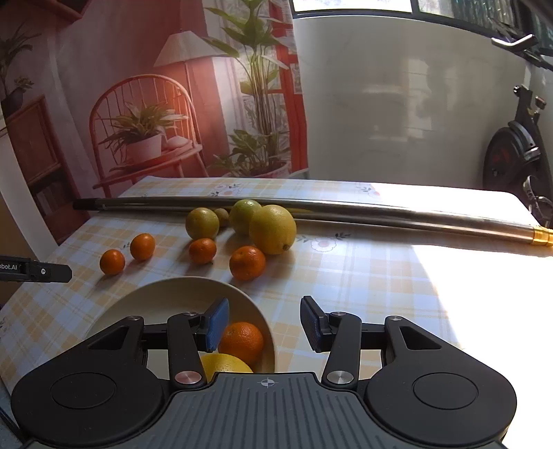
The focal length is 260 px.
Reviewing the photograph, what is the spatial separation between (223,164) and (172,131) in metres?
0.26

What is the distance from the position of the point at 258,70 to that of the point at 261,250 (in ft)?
3.00

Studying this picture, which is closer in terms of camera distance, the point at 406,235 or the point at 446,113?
the point at 406,235

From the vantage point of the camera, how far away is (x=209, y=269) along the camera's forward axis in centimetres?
30.7

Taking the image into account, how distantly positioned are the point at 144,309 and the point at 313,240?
216mm

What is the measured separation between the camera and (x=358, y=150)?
1.27 m

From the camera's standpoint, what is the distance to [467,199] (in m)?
0.35

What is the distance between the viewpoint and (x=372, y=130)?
1.18m

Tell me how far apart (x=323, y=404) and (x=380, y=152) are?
1433mm

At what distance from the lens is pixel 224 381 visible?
2.20 inches

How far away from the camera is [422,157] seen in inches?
45.62

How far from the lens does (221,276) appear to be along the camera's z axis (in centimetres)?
29.4

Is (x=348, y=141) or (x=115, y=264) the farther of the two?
(x=348, y=141)

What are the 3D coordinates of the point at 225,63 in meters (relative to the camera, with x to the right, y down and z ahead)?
(-0.150, -0.684, 0.813)

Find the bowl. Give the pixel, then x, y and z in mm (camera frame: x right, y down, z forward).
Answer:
(166, 297), at (-104, 60, 255)

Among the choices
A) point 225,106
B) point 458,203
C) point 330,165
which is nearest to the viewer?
point 458,203

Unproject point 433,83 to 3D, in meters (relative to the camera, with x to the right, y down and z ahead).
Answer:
(0.838, -0.787, 0.895)

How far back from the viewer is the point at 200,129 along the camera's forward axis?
91.9 cm
